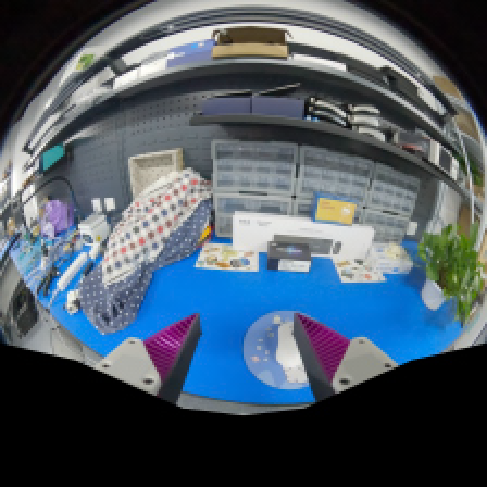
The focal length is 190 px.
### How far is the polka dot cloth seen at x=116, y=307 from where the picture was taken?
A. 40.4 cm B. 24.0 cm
A

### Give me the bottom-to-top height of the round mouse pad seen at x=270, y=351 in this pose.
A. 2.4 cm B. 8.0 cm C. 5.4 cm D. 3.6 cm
D

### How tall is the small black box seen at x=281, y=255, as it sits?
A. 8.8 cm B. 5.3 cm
B

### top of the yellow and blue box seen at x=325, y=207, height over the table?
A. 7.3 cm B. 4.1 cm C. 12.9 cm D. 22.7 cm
D

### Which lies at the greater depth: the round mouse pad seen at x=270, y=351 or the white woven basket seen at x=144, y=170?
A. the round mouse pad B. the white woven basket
B

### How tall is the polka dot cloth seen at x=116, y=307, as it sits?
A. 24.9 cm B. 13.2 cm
B

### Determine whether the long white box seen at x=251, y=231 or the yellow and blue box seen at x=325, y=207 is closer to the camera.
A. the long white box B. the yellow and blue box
B

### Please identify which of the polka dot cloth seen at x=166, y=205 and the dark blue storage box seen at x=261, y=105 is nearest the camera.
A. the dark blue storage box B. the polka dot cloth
A

